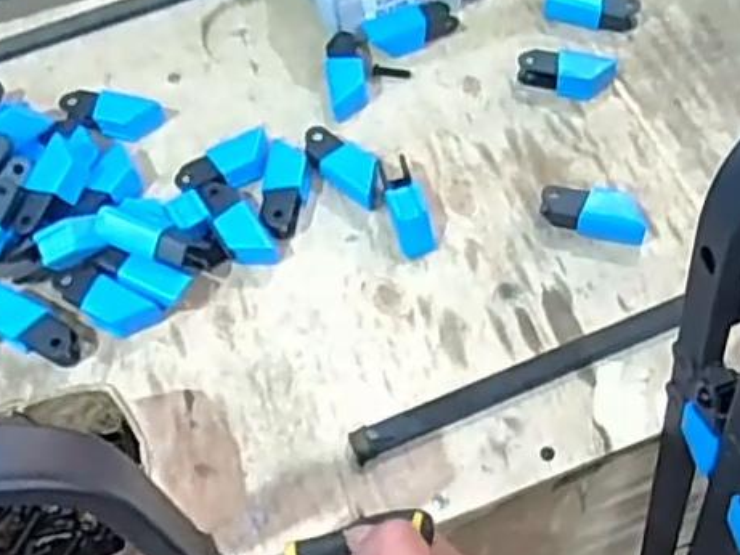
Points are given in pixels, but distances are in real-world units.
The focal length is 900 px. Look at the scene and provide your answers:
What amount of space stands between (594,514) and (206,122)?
0.547 meters

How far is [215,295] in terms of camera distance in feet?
2.429

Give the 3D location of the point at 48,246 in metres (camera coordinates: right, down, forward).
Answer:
(-0.251, -0.025, 0.734)

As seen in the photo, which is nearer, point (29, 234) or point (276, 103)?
point (29, 234)

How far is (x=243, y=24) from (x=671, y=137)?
427mm

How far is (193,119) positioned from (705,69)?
18.89 inches

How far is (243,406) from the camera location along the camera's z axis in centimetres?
68.7

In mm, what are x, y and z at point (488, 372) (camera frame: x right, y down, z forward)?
(91, 73, 681)

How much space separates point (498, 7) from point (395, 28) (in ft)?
0.376

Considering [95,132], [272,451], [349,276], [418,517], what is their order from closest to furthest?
1. [418,517]
2. [272,451]
3. [349,276]
4. [95,132]

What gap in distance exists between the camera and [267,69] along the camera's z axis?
0.865 meters

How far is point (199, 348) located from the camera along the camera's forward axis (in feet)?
2.363

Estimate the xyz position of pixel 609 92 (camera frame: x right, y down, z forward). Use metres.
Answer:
(0.222, -0.173, 0.817)

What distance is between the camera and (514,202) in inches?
30.03

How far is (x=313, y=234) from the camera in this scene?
0.764 m

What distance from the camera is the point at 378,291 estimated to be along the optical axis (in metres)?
0.730

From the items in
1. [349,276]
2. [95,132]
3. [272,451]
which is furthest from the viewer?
[95,132]

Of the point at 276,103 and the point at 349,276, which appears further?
the point at 276,103

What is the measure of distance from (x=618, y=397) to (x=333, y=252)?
261 mm

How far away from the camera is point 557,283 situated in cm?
71.5

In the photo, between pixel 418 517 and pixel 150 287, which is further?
pixel 150 287

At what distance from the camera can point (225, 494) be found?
658 mm

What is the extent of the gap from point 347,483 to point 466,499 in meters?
0.086
